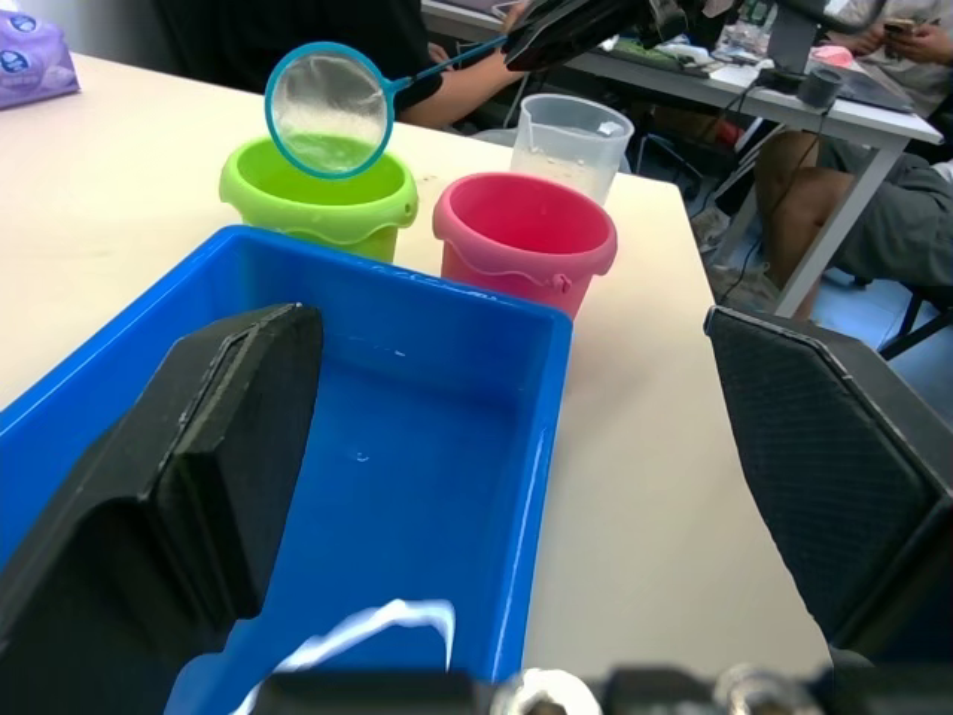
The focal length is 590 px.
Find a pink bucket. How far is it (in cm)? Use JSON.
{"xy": [533, 224], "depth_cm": 39.5}
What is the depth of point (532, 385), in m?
0.305
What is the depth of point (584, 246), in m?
0.372
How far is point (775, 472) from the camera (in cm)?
7.8
